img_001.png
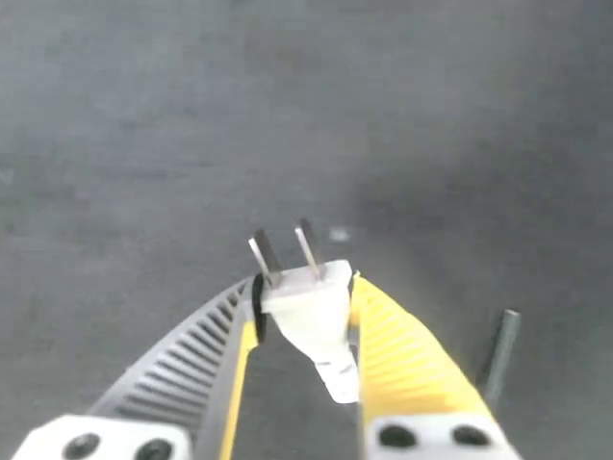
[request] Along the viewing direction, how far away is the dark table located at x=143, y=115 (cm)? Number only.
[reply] 14.9
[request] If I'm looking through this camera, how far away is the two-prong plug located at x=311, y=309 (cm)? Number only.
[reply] 11.5
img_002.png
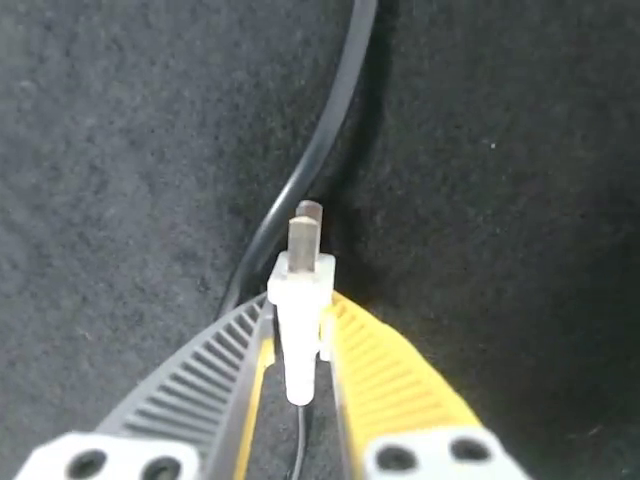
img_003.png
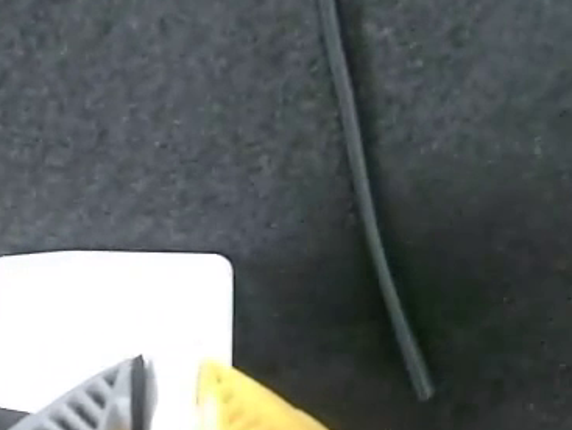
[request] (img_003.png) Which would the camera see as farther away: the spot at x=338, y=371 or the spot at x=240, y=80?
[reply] spot at x=338, y=371
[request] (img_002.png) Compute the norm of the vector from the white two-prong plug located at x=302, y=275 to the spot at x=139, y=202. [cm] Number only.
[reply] 5.0
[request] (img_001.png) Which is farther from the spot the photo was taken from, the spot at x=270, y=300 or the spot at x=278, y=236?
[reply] spot at x=278, y=236
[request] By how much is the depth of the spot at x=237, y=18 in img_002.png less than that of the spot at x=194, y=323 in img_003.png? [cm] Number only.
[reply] 2.1
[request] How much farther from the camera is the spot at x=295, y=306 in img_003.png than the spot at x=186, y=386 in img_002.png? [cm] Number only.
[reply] 2.7
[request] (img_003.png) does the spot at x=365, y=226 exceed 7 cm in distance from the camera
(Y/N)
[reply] Y
